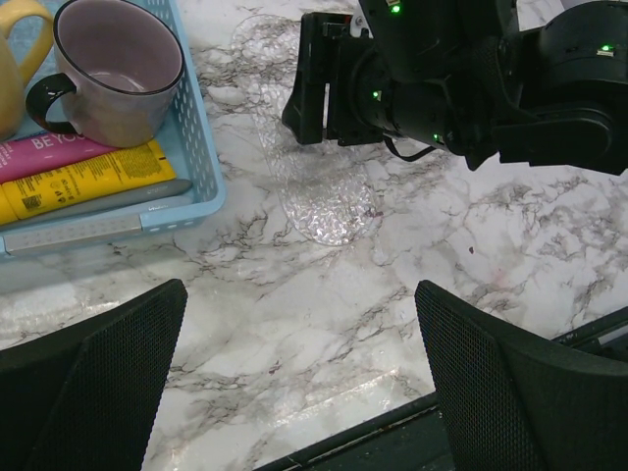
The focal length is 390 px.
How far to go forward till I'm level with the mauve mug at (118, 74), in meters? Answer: About 0.268 m
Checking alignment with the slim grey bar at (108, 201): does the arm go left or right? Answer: Left
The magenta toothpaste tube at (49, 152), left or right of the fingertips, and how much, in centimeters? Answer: 21.3 cm left
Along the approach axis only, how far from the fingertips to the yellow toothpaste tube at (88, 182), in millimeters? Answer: About 160 mm
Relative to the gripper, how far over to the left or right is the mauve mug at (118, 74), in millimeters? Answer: 180 mm left
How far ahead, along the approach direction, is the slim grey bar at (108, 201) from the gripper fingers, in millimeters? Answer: About 159 mm
